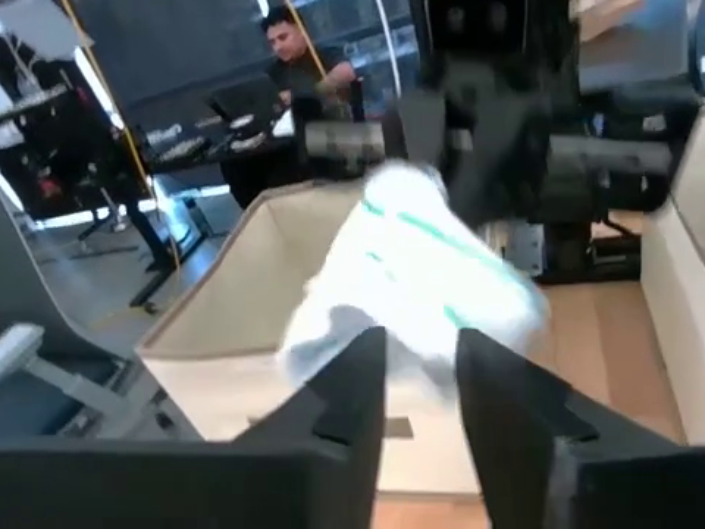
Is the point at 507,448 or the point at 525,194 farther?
the point at 525,194

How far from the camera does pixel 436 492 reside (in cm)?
42.1

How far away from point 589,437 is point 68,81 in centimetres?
261.2

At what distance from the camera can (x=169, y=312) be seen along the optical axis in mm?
437

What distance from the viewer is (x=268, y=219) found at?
2.008 ft

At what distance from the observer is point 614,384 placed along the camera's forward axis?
46.2 centimetres

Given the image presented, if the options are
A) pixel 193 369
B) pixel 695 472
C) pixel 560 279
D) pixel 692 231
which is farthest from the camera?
pixel 560 279

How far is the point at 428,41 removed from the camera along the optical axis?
221 mm

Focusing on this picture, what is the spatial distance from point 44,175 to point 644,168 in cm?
278.0

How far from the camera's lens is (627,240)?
1.966 ft

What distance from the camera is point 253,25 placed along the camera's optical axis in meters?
3.165

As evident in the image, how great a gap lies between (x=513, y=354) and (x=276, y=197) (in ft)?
1.795

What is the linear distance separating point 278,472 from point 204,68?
3772 millimetres

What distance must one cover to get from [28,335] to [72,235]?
3.796 m

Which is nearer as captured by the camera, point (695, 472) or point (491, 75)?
point (695, 472)

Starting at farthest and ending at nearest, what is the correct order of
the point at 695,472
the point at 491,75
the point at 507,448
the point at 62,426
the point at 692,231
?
the point at 62,426 → the point at 692,231 → the point at 491,75 → the point at 507,448 → the point at 695,472

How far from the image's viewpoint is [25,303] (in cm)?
129.7

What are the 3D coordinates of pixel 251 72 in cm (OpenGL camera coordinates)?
(-70.3, 134.3, -335.4)

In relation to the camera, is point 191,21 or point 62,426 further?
point 191,21

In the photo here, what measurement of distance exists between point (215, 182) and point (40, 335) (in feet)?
7.930

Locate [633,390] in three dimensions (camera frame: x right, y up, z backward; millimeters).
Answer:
(273, -122, -449)

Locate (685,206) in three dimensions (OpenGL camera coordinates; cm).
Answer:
(35.5, 6.2, -49.4)

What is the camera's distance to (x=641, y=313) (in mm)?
523
